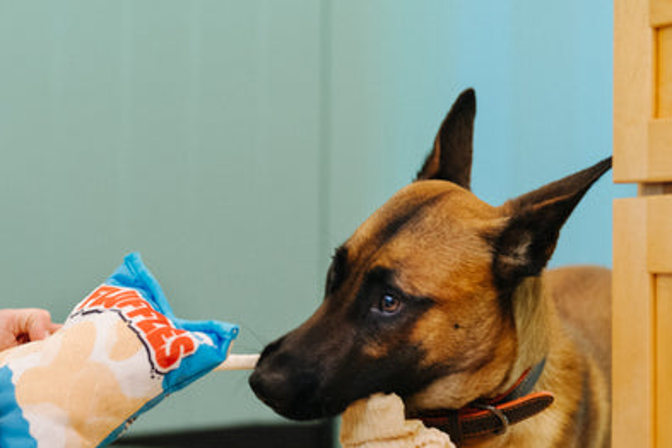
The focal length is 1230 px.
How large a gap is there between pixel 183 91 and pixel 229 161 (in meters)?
0.14

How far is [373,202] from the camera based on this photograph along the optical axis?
209cm

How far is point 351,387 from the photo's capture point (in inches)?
51.1

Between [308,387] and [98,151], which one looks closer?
[308,387]

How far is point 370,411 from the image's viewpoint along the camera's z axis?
1.30m

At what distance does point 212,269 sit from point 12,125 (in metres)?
0.40

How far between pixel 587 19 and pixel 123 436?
1069 millimetres

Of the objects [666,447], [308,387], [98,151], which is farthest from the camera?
[98,151]

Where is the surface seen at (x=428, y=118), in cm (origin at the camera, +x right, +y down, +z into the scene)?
(16, -18, 211)

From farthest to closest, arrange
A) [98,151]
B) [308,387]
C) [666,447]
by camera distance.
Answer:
[98,151], [308,387], [666,447]

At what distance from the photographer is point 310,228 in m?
2.07

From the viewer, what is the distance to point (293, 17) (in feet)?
6.77

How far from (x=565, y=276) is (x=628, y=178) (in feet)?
2.38

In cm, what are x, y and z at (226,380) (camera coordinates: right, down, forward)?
(-18, 26, 202)

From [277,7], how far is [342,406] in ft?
3.10

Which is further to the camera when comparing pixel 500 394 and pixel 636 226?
pixel 500 394

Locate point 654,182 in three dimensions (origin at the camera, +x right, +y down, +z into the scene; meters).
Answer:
(0.28, -0.04, 1.11)

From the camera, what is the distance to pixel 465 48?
83.6 inches

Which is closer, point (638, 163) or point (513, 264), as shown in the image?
point (638, 163)

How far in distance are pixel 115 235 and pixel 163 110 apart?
22 centimetres

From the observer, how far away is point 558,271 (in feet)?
6.07

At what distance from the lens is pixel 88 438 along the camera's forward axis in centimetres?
106

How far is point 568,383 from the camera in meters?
1.50
